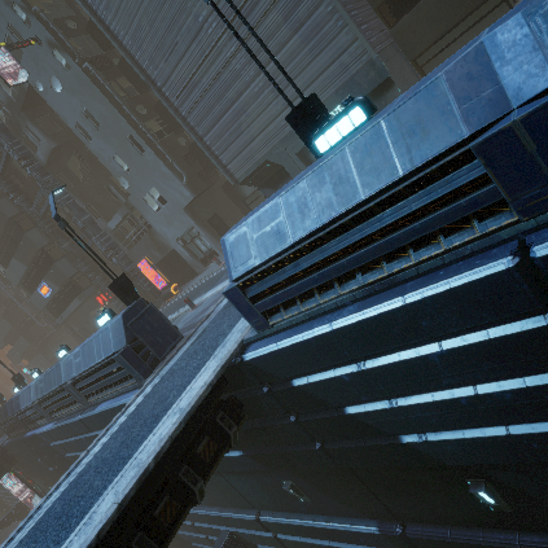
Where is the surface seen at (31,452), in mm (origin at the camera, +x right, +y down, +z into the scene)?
(-15414, 11348, 27288)

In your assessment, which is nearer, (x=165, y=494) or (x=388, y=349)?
(x=388, y=349)

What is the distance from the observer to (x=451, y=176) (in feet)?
16.7

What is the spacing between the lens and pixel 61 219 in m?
15.0

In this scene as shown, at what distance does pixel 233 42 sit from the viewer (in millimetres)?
16484

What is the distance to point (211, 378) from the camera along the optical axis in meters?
8.53

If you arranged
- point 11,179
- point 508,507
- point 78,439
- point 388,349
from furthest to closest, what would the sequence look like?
point 11,179 → point 78,439 → point 508,507 → point 388,349

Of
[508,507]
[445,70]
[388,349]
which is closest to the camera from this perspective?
[445,70]

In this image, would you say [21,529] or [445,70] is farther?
[21,529]

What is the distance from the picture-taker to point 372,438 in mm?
8545

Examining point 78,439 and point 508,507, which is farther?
point 78,439

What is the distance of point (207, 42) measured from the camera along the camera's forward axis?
17.0m

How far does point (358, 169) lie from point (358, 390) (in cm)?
408

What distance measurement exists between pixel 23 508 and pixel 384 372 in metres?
54.4

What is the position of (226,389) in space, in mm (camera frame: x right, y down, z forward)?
(-1108, 2680, 9841)

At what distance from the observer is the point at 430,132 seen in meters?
5.09

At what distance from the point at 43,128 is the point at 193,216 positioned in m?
12.9

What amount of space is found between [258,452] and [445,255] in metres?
8.07

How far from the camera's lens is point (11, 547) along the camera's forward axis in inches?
354

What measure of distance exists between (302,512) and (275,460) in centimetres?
303

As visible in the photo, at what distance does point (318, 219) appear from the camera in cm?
657

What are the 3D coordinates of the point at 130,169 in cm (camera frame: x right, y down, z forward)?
(-905, -667, 2619)

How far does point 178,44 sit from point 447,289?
1719 cm
